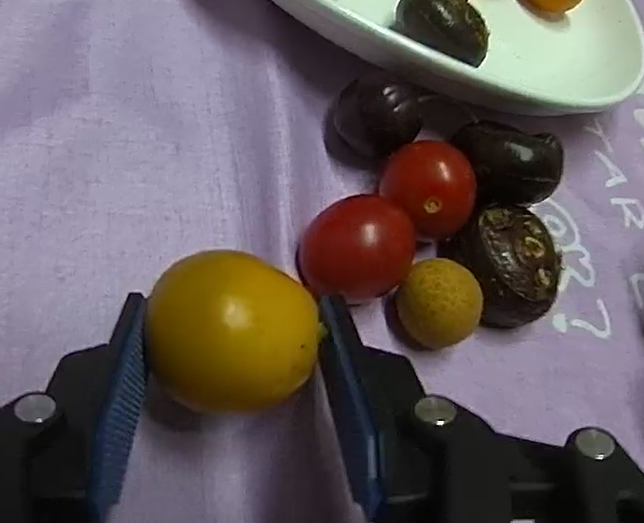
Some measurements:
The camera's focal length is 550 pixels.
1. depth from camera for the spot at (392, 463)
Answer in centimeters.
7.6 centimeters
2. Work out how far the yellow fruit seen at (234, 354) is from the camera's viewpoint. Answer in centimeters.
10.0 centimeters
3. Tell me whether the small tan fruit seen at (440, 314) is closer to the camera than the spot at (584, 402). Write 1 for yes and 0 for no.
1
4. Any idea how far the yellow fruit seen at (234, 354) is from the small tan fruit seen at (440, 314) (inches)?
2.6 inches
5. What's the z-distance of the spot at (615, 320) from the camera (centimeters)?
19.0 centimeters
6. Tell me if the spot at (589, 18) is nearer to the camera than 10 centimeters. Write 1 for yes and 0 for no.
0
